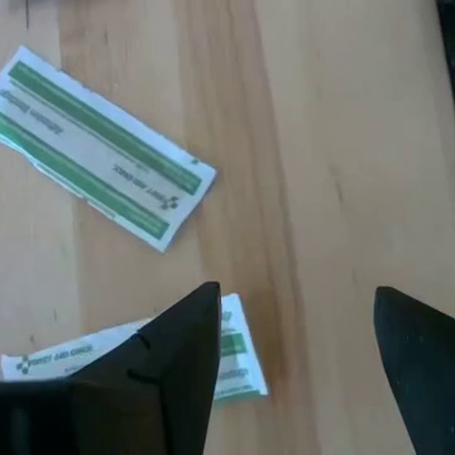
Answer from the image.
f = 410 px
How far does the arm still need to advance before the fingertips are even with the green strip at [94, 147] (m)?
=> about 0.052m
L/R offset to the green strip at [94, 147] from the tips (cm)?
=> left by 7.2cm
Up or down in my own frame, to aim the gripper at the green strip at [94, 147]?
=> up
